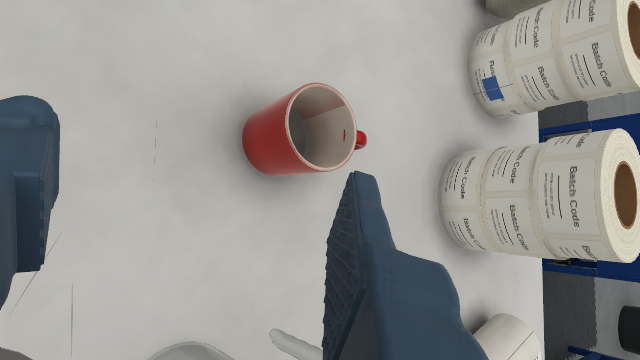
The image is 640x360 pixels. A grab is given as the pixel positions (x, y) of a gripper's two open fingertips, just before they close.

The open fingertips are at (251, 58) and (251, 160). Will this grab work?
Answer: No

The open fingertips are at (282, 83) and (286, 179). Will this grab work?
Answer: Yes

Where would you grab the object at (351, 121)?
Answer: [[290, 86], [317, 178]]

